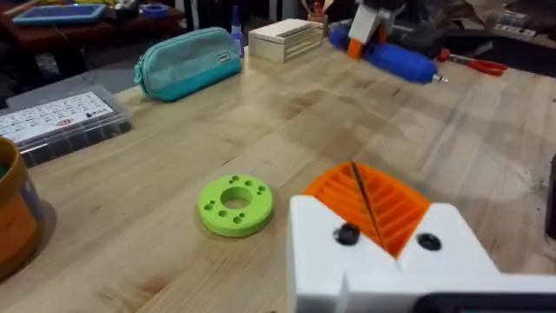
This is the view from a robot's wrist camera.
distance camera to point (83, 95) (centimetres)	54.3
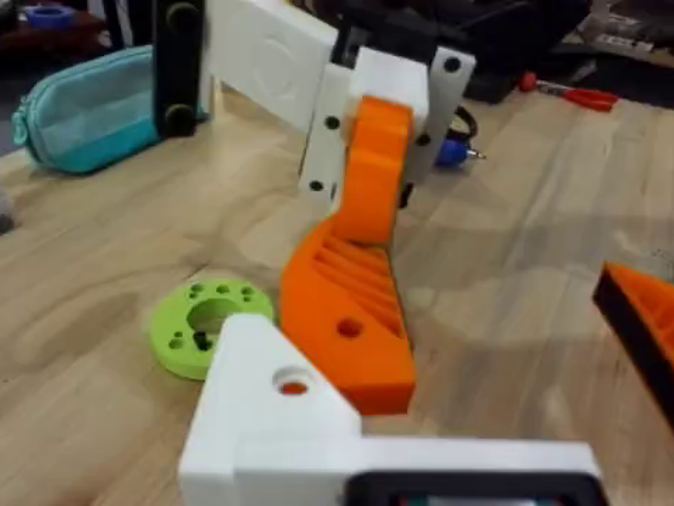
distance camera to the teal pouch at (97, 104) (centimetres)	57.5
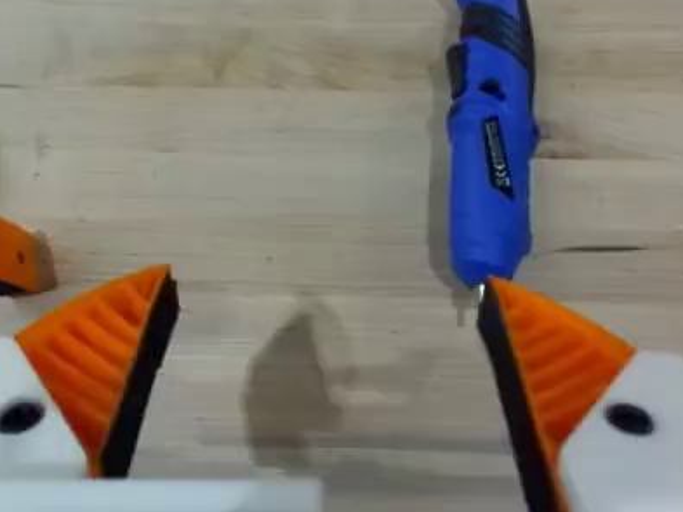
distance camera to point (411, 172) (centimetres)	41.2
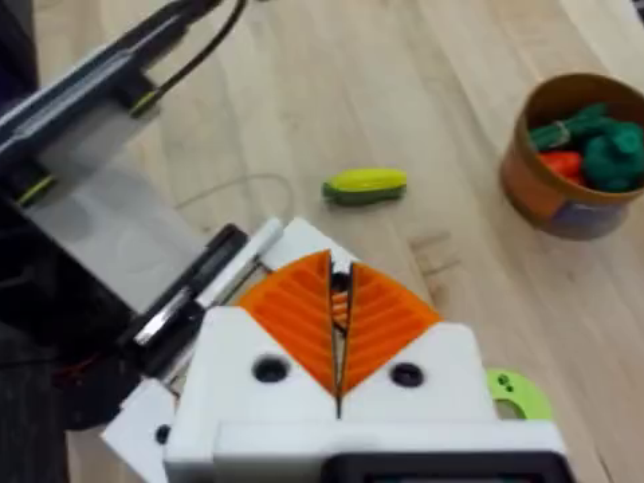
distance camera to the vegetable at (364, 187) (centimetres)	51.1
